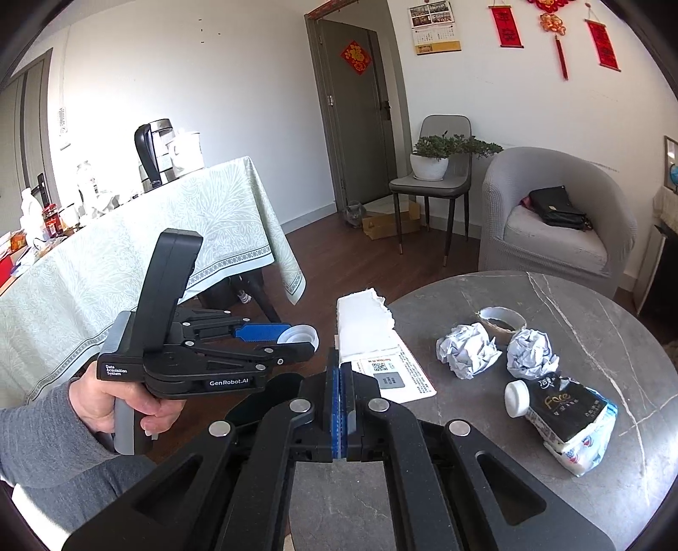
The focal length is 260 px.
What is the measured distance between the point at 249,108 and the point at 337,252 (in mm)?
1317

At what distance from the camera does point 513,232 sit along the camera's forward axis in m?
0.836

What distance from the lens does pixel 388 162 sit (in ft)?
8.532

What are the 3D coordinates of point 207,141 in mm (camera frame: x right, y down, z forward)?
(-929, -1025, 1468)

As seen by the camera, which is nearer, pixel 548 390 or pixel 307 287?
pixel 548 390

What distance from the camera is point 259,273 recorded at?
1.434 metres

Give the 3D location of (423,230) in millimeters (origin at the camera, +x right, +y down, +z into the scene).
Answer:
(612, -402, 1786)

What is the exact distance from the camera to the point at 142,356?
127 mm

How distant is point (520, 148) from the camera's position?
3.196 feet

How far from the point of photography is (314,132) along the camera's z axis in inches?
78.96

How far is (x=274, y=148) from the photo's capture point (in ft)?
6.022

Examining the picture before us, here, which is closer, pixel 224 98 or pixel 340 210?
pixel 224 98

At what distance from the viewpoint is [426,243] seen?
161.3 cm

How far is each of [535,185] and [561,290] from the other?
1136mm

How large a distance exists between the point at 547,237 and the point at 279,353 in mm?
1029

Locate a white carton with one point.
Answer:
[373, 343]

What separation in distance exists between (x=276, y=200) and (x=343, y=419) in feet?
7.049

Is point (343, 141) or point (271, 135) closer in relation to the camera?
point (271, 135)
